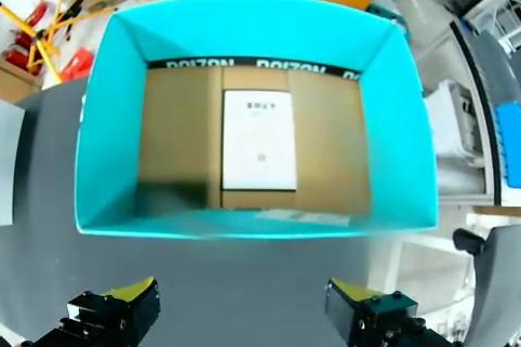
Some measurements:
- Rebuilding this photo as paper cutout layers, should the white card at column 258, row 138 be placed in front of the teal shoebox at column 103, row 131?
- No.
- To reach the white card at column 258, row 138 starting at the teal shoebox at column 103, row 131, which would be the wrong way to move in the image, right or left?
- Left.
- To drag the teal shoebox at column 103, row 131 away from the white card at column 258, row 138, should I pull it leftward in the picture?
- Yes.
